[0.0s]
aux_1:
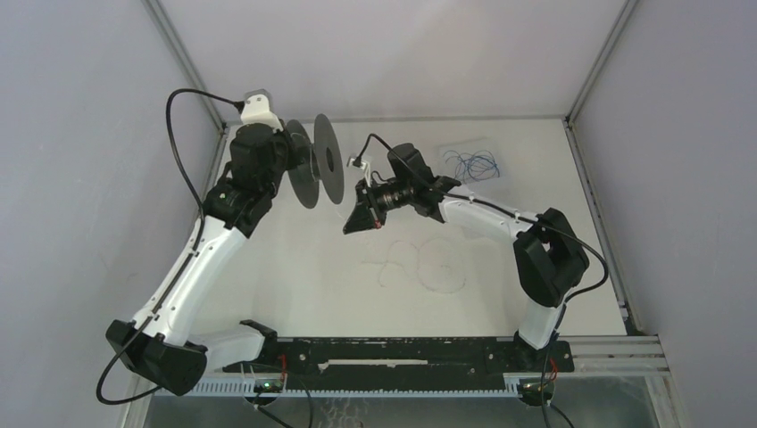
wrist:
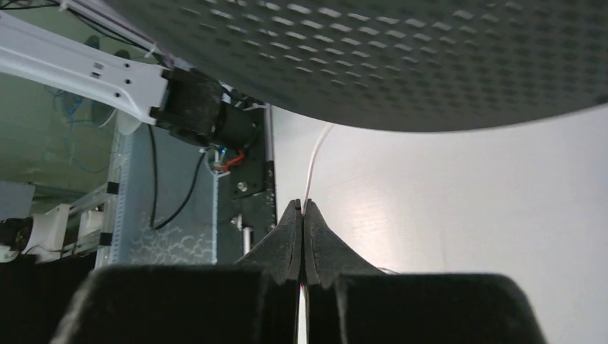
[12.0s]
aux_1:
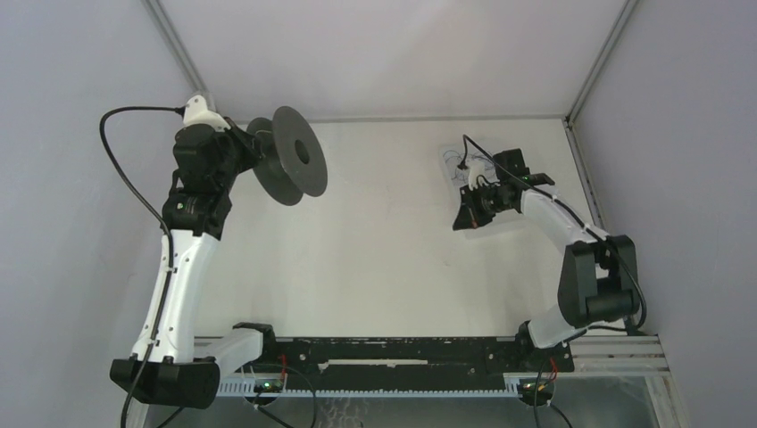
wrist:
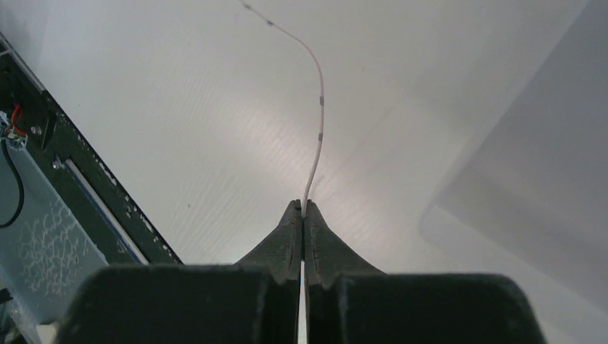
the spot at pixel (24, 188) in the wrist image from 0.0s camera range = 1709 millimetres
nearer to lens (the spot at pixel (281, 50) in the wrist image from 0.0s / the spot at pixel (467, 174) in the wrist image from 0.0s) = the spot at pixel (281, 50) in the wrist image from 0.0s
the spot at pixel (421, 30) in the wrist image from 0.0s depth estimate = 65 millimetres
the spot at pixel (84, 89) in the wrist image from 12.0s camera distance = 381 millimetres
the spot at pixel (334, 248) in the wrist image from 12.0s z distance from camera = 89 millimetres
